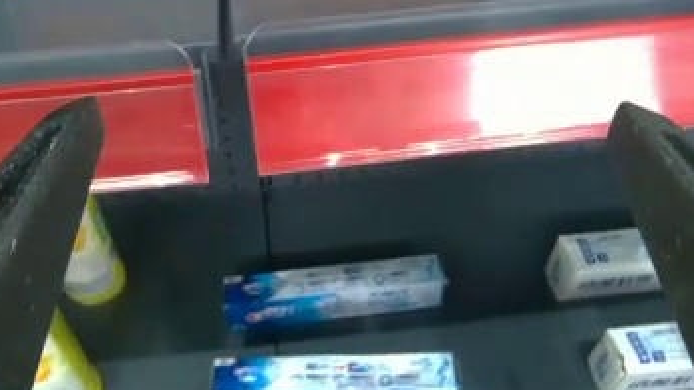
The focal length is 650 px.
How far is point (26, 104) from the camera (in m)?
0.218
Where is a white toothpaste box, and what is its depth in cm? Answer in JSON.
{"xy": [637, 361], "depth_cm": 52.2}
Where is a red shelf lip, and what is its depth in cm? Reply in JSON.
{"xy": [390, 102], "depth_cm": 22.9}
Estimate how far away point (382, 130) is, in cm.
23.3
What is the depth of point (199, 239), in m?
0.687
